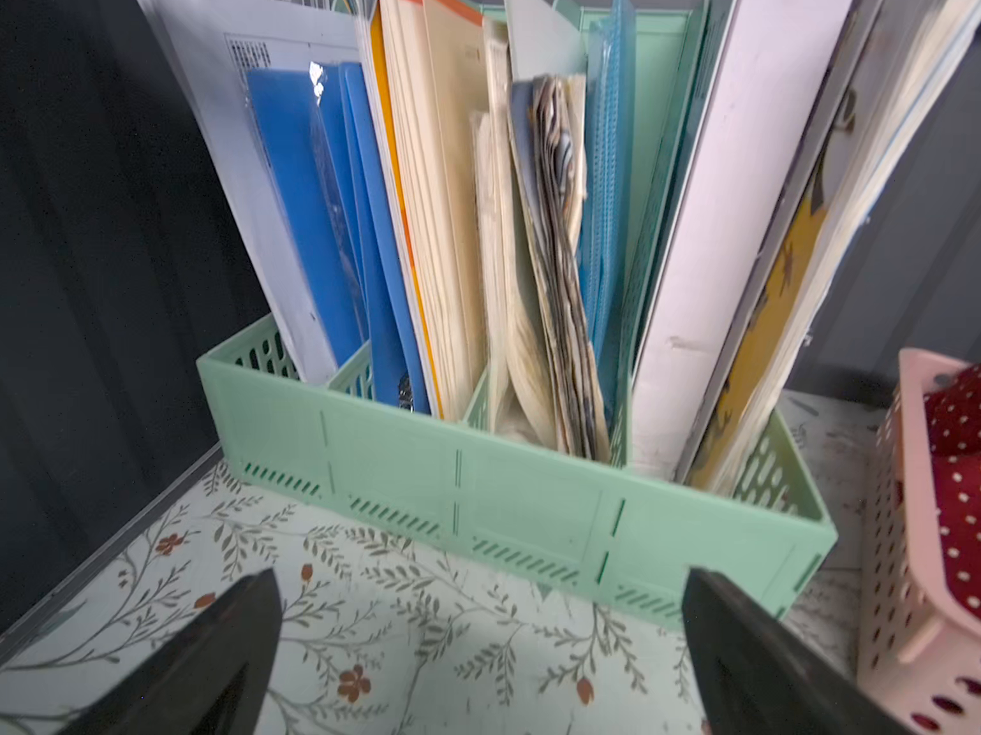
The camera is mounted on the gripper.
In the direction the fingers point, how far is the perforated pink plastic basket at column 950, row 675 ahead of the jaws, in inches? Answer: 1.3 in.
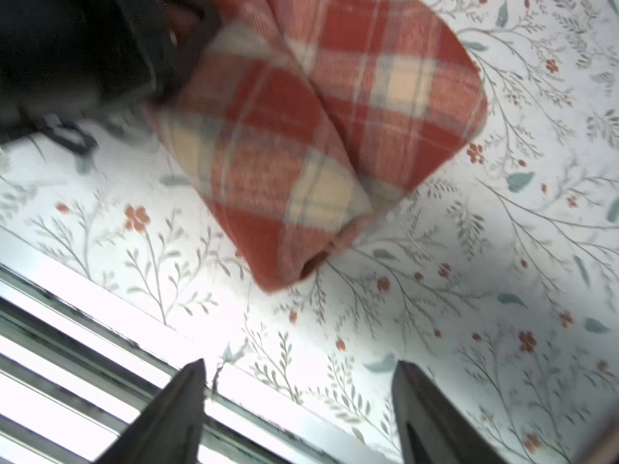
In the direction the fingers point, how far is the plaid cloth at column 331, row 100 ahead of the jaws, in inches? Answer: 7.4 in.
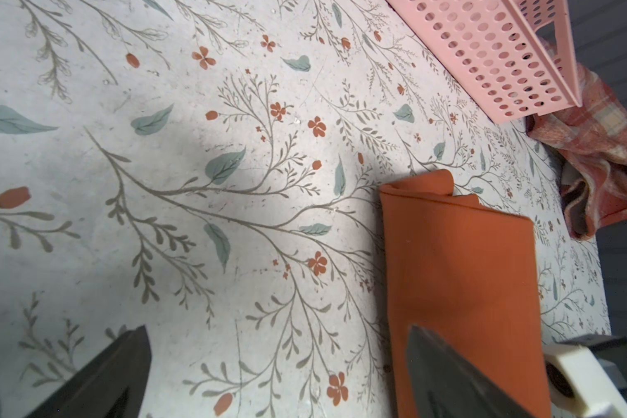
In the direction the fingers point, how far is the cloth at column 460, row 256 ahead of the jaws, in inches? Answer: 3.1 in.
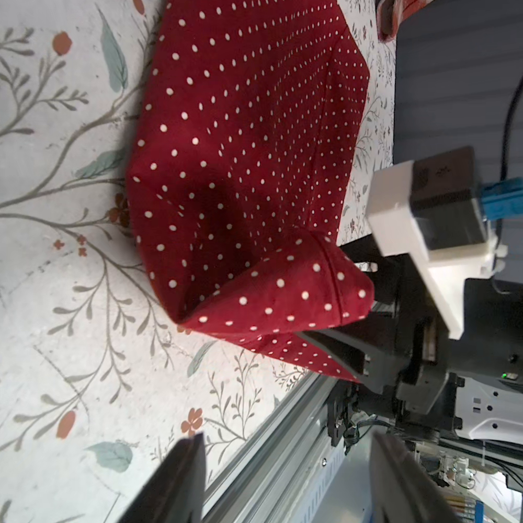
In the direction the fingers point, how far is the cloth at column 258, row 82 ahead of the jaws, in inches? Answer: 8.2 in.
